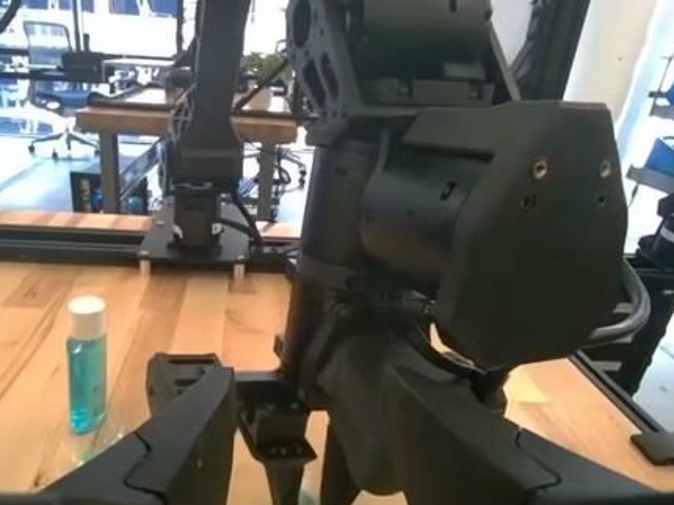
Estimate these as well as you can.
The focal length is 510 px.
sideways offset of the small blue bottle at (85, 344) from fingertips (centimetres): 12 to the left
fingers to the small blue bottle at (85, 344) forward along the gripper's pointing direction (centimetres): 19
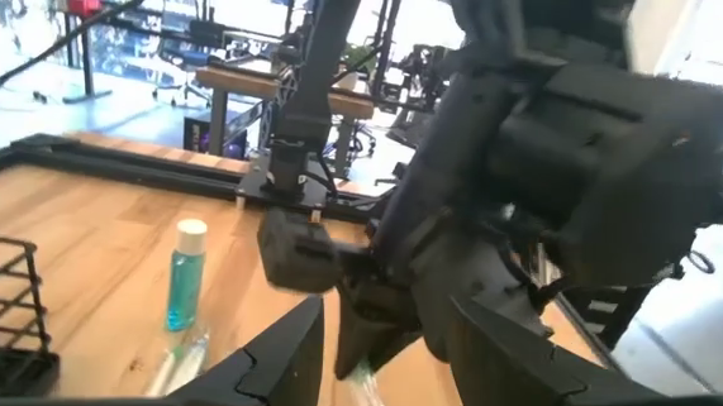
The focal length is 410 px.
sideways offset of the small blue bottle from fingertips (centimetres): 13 to the left
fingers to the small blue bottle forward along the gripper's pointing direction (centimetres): 19
